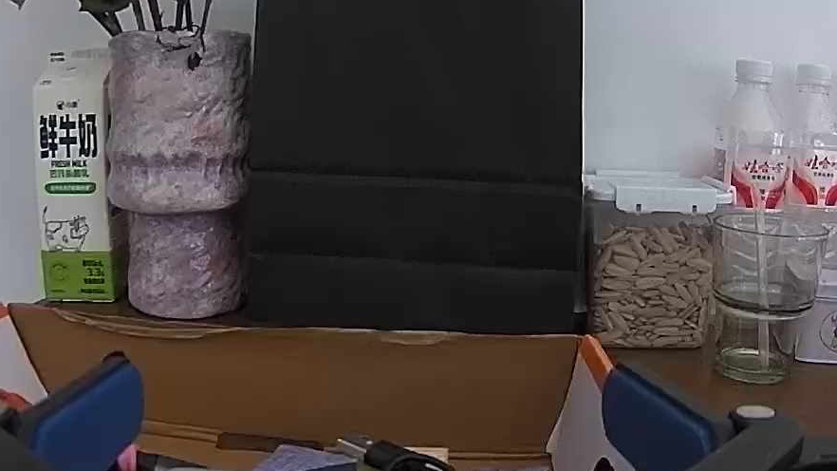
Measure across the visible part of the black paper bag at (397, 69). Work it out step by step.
True span ~ 24.9 cm
Edge pixels: (255, 65), (580, 76)
Span in the image = sqrt((580 - 255)**2 + (76 - 65)**2) = 325 px
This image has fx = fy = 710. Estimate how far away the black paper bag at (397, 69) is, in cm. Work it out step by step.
Distance = focal length * true span / span in the image = 710 * 24.9 / 325 = 54.4 cm
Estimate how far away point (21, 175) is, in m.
0.733
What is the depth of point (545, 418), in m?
0.351
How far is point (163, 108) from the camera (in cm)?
55.0
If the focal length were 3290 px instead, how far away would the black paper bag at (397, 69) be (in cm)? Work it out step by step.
Distance = focal length * true span / span in the image = 3290 * 24.9 / 325 = 252.1 cm
